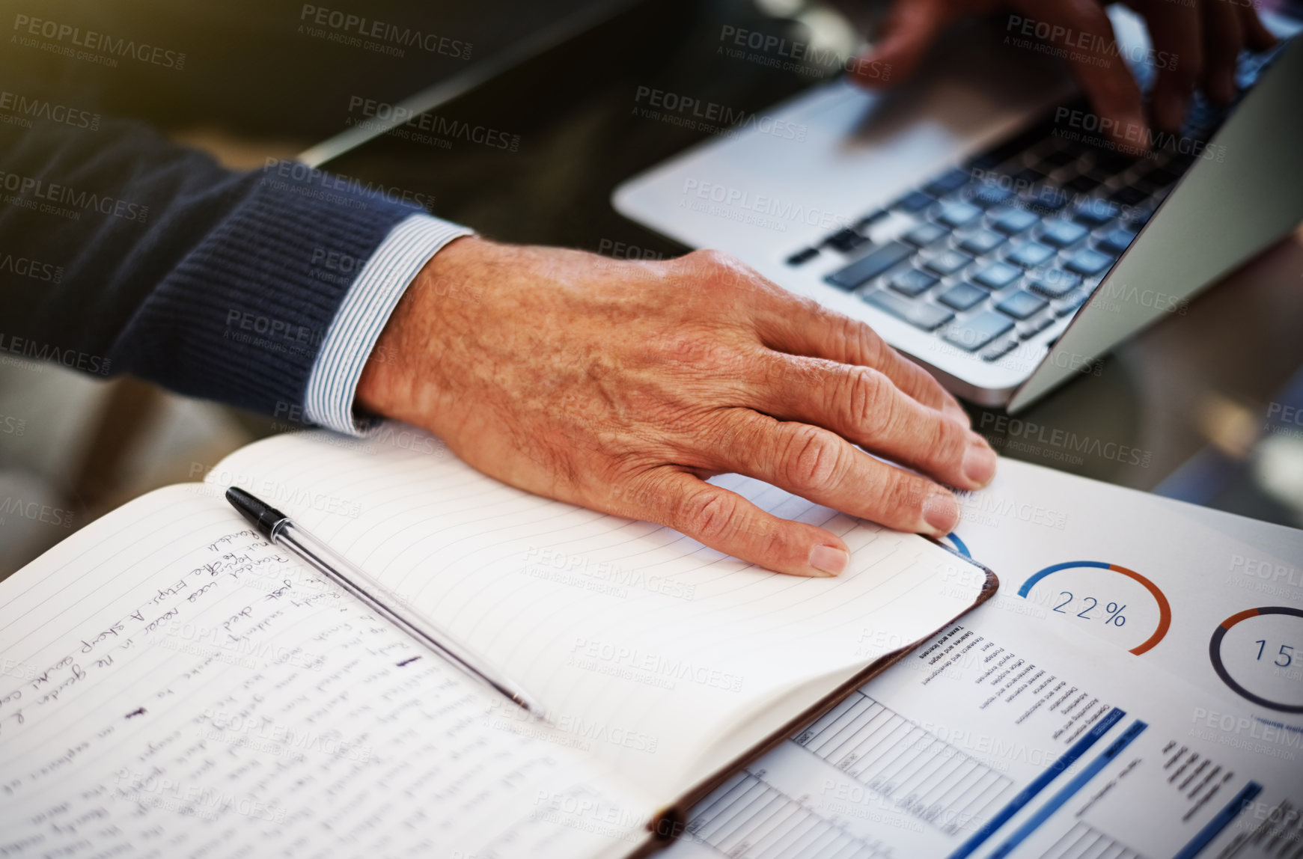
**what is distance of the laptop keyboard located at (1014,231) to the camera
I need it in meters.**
Roughly 0.445 m from the viewpoint.

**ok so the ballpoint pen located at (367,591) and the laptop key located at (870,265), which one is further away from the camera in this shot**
It would be the laptop key.

